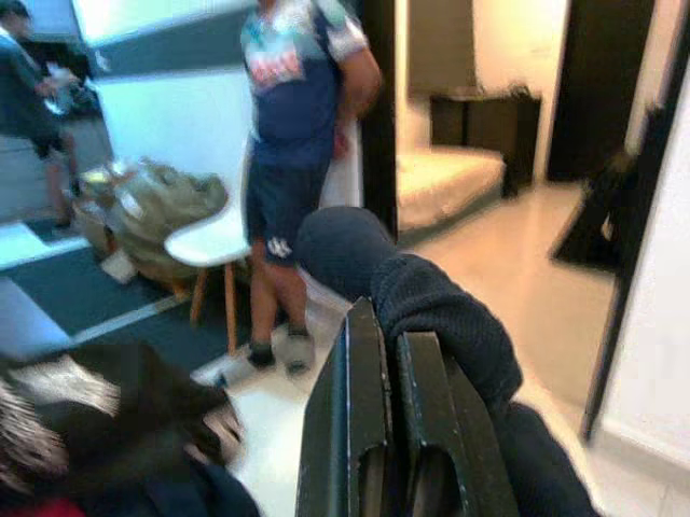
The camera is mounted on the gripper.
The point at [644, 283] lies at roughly one hundred one centimetres from the camera.
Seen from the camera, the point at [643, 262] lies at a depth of ninety-nine centimetres.
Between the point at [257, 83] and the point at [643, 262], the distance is one hundred sixteen centimetres.
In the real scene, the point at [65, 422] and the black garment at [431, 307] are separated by twenty-six centimetres, point to point.
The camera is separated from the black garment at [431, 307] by nine centimetres.
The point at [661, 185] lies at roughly ninety-two centimetres from the camera.
